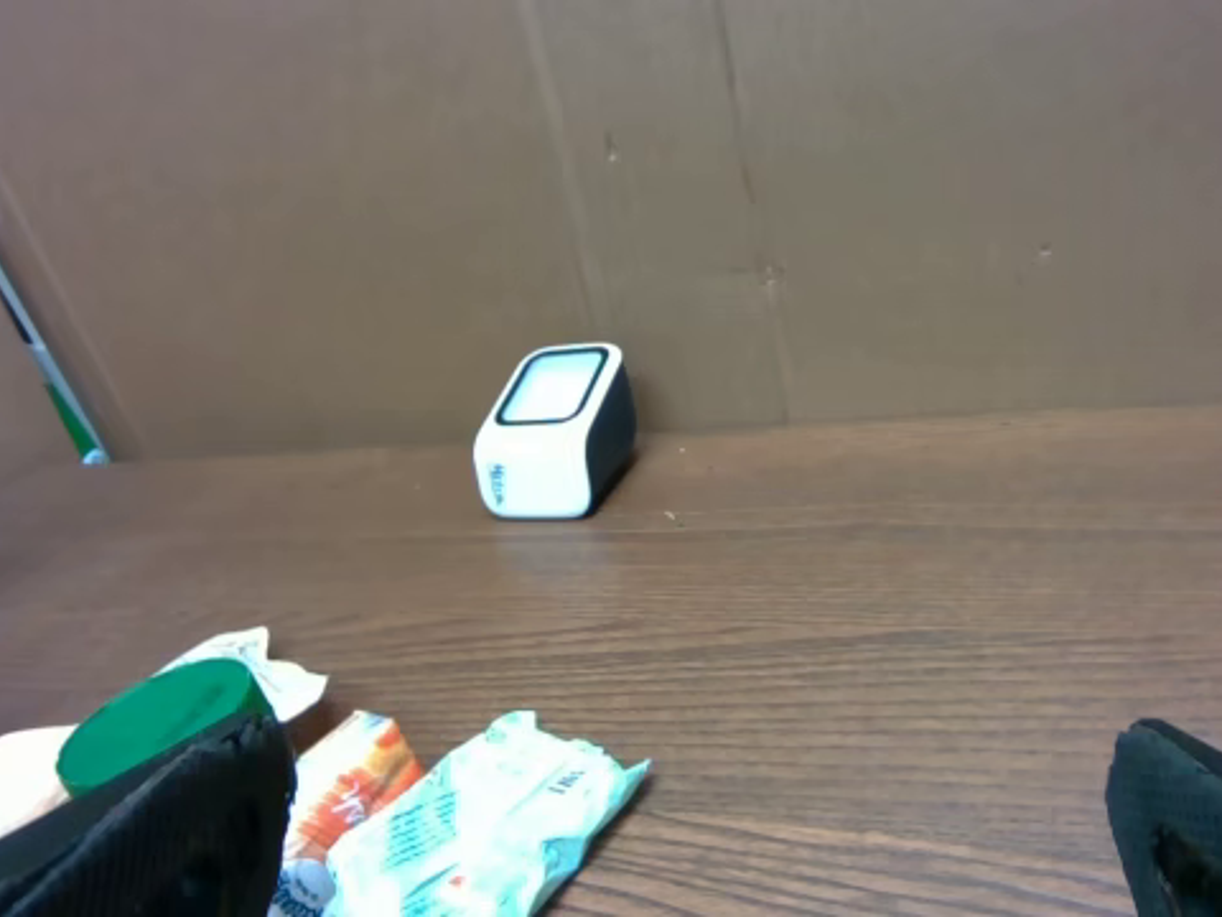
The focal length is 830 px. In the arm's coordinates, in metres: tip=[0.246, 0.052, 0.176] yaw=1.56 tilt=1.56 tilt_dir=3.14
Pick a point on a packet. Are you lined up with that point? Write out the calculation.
Packet: pixel (479, 839)
Spot straight below the gripper: below the picture
Gap right in the picture ≈ -0.120 m
Gap up in the picture ≈ 0.140 m
Picture right, in the arm's axes = (cos(yaw), sin(yaw)) = (cos(1.56), sin(1.56)) = (0.011, 1.000)
Picture up, in the arm's axes = (-sin(yaw), cos(yaw)) = (-1.000, 0.011)
Move = gap right × picture right + gap up × picture up = -0.120 × (0.011, 1.000) + 0.140 × (-1.000, 0.011) = (-0.141, -0.118) m
Goal = tip + move = (0.246, 0.052) + (-0.141, -0.118) = (0.105, -0.066) m
Length of the move = √((-0.141)² + (-0.118)²) = 0.184 m
Lined up (within 0.02 m)? 0.184 ≥ 0.02, so no
